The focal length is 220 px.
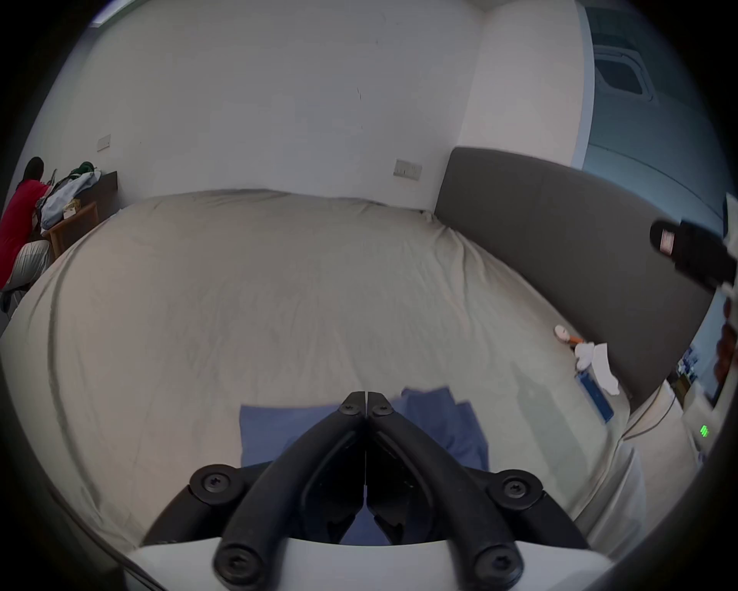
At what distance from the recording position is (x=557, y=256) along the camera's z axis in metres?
0.569

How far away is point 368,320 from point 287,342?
0.141 m

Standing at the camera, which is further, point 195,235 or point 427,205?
point 427,205

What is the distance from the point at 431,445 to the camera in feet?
0.204

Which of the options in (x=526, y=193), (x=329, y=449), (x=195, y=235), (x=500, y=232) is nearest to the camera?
(x=329, y=449)

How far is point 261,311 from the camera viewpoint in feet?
1.083

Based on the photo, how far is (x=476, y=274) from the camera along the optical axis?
25.97 inches

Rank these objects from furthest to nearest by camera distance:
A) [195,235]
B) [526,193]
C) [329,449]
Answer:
[526,193], [195,235], [329,449]

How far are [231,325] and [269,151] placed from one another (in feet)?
3.697

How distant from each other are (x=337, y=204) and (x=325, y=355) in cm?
94.1

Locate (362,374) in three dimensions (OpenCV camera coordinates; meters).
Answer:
(-0.010, 0.103, 0.278)

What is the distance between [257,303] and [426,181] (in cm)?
131.7

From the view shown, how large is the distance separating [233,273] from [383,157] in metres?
1.123

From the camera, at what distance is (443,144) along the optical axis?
112.5 cm

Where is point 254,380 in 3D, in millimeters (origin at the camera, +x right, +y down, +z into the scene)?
(-140, 102, 230)

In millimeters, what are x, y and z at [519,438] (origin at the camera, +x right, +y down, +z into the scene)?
(216, 203, 221)

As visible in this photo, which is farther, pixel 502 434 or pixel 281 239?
pixel 281 239

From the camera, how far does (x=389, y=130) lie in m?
1.029

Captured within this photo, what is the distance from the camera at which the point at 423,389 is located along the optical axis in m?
0.277

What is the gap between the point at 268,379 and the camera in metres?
0.238

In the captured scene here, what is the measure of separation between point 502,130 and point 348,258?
1.088 meters

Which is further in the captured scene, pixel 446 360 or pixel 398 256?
pixel 398 256

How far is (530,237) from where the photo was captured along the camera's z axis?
678 mm
